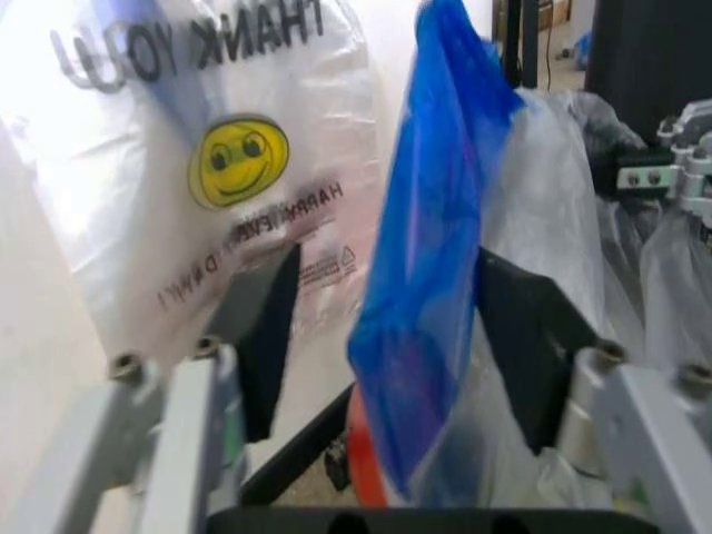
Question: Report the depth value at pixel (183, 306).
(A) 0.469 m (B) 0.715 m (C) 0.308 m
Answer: C

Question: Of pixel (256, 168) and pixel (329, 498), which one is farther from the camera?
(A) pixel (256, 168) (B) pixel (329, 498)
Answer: B

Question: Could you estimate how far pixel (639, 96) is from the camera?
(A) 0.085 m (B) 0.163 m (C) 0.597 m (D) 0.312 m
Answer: C

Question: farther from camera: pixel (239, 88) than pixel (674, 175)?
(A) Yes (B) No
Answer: A

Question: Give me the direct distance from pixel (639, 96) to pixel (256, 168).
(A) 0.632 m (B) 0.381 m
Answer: A

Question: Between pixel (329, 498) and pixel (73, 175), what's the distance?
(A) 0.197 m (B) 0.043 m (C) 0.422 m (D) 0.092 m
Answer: C

